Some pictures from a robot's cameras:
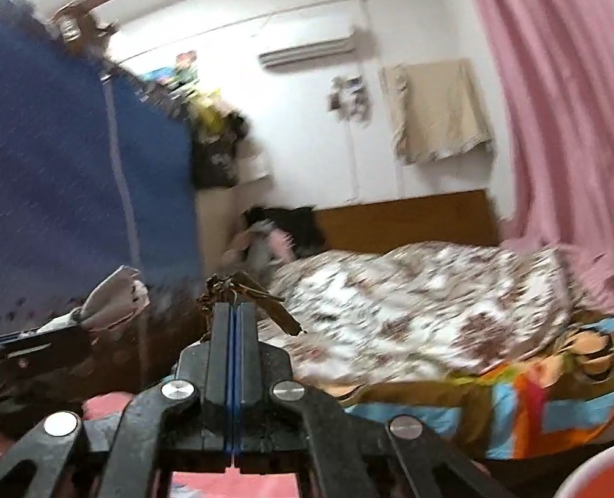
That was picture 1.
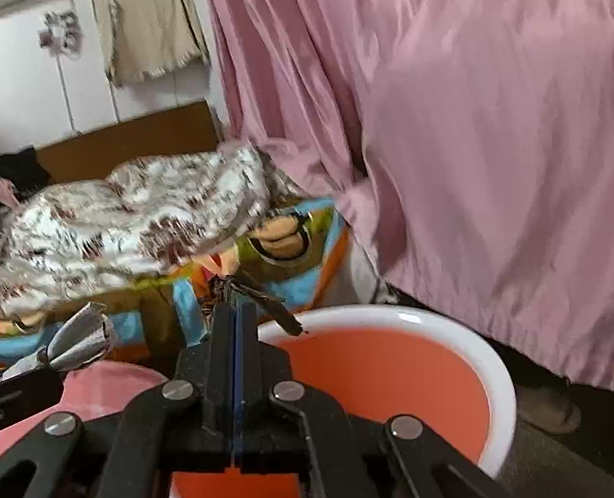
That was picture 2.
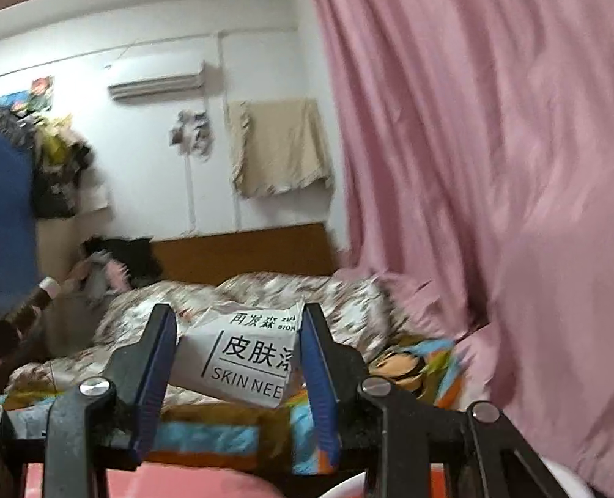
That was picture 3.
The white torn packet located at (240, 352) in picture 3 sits 0.11 m from the camera.
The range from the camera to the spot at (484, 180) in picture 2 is 0.42 m.
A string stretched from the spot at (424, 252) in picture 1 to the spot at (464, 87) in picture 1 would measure 1.55 m.
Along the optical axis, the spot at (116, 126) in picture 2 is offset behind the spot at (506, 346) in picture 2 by 1.80 m.
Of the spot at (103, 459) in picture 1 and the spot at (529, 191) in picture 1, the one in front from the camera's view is the spot at (103, 459) in picture 1.
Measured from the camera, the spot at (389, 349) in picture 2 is 0.36 m away.
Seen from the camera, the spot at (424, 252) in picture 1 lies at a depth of 1.70 m.
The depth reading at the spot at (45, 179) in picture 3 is 1.78 m.
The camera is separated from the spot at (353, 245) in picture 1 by 2.63 m.
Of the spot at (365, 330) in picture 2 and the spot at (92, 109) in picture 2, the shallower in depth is the spot at (365, 330) in picture 2.
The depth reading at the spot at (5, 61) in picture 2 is 1.79 m.
